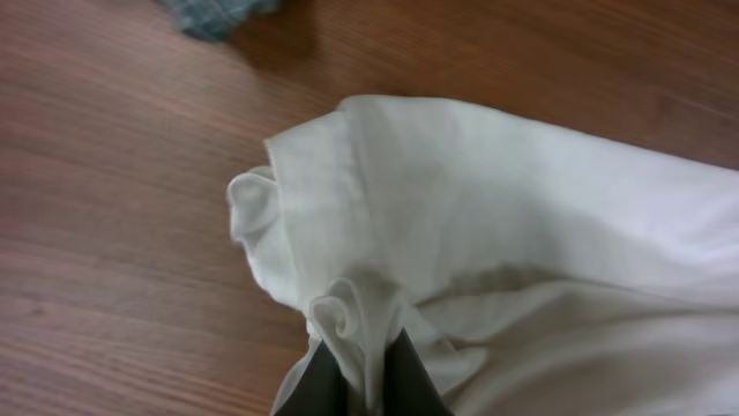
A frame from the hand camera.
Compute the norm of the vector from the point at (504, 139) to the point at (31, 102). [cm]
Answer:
21.2 centimetres.
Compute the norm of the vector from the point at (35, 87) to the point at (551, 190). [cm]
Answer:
23.8 centimetres.
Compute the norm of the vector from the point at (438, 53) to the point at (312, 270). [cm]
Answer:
11.9 centimetres.
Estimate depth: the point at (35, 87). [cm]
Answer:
15.9 centimetres.
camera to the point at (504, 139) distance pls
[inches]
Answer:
7.1 inches.
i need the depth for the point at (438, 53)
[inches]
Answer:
6.9 inches.
